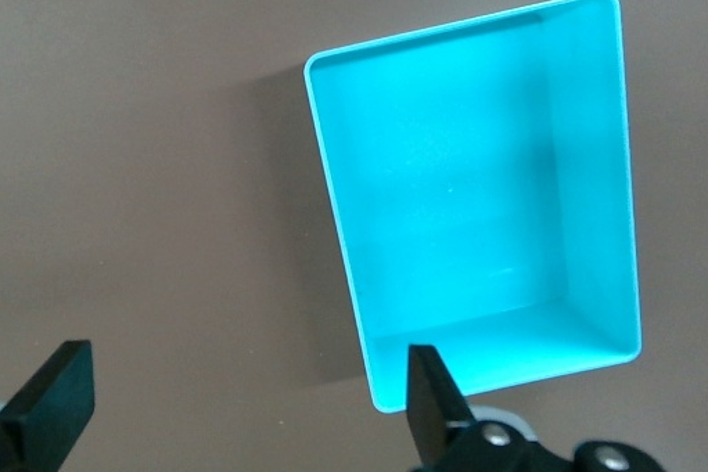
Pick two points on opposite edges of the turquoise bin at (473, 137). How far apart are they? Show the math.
Actual size ≈ 25.7 cm
Opposite edges: (339, 234), (629, 173)
Size in pixels = √((629 − 339)² + (234 − 173)²) = 296 px
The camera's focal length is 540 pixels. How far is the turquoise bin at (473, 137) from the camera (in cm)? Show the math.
Distance from the camera = focal length × actual size ÷ size in pixels = 540 × 25.7 ÷ 296 = 46.9 cm
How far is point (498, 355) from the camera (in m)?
0.50
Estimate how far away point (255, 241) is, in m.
0.54
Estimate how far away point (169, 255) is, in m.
0.54
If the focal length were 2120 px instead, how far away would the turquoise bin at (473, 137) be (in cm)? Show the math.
Distance from the camera = focal length × actual size ÷ size in pixels = 2120 × 25.7 ÷ 296 = 184.1 cm
